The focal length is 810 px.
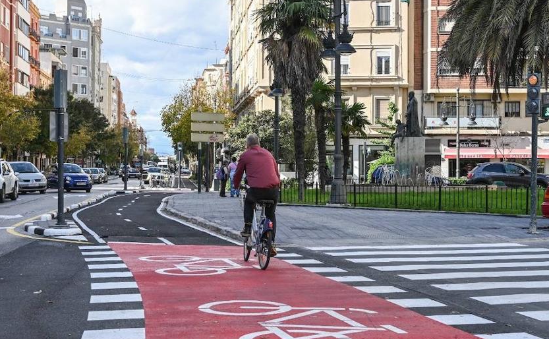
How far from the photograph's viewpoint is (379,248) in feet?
47.4

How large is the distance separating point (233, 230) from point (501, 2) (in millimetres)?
8946

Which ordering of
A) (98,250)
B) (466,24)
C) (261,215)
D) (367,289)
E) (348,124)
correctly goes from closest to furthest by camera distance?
(367,289) < (261,215) < (98,250) < (466,24) < (348,124)

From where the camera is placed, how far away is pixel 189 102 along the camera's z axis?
255 ft

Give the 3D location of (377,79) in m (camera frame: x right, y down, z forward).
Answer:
(7.23, -6.33, 56.60)

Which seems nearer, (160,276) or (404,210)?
(160,276)

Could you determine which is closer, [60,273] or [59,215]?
[60,273]

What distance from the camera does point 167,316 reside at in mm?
7648

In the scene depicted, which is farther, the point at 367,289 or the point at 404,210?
the point at 404,210

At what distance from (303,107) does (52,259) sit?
2154cm

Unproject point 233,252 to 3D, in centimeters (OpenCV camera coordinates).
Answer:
(-68, 139, 1355)

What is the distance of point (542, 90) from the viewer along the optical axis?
49320 mm

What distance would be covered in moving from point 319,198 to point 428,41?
28411 millimetres

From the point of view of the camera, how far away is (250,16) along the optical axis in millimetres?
61334

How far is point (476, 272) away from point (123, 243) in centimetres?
680

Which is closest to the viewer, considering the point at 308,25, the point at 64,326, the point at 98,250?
the point at 64,326

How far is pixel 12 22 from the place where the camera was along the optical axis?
76724 millimetres

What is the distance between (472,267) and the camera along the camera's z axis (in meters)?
11.7

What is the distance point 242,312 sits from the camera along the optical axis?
7.79m

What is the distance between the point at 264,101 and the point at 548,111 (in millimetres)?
42593

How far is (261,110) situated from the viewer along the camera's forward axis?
57963mm

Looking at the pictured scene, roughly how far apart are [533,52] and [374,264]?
10.2m

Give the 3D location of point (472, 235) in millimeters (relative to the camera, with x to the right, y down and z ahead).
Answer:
(4215, 1399, 17086)
